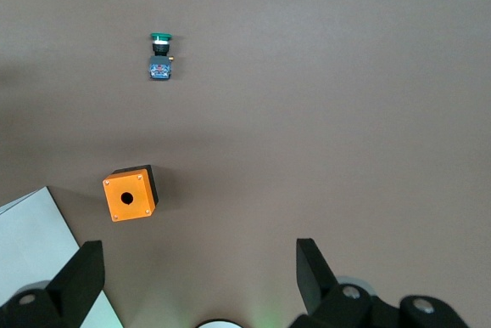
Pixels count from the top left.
Measured against the claw, the orange box at pixel (130, 187) lies left.
Projected onto the approach axis, the distance from the fingertips to the orange box at pixel (130, 187) comes to 39.8 centimetres.
